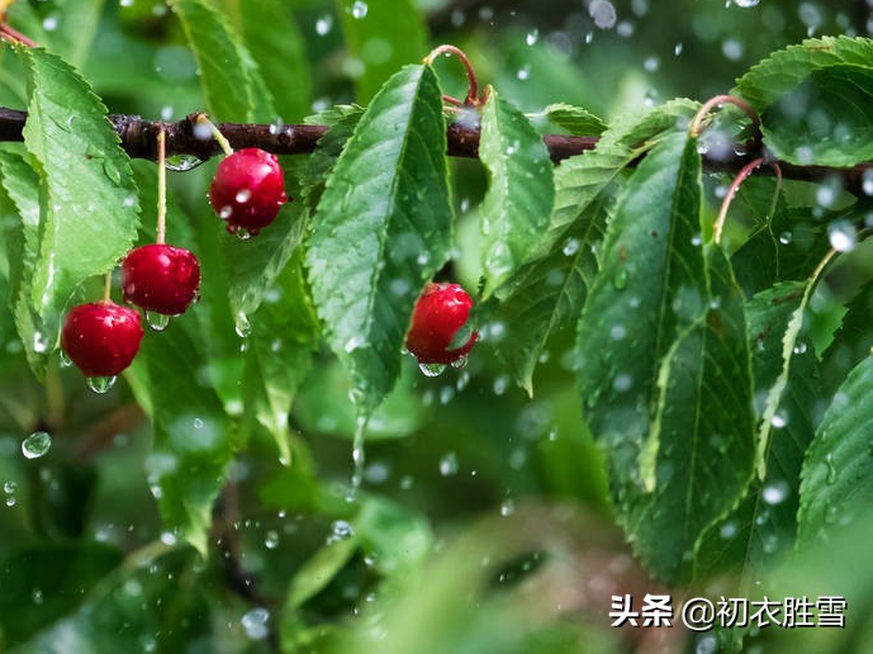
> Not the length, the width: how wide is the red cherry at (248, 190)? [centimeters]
1.7 centimeters
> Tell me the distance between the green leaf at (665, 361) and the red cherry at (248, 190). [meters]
0.089 meters
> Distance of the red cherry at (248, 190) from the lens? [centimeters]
42.1 centimeters
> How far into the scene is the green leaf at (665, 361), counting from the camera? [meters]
0.382 meters
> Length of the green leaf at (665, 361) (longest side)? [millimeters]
80 millimeters
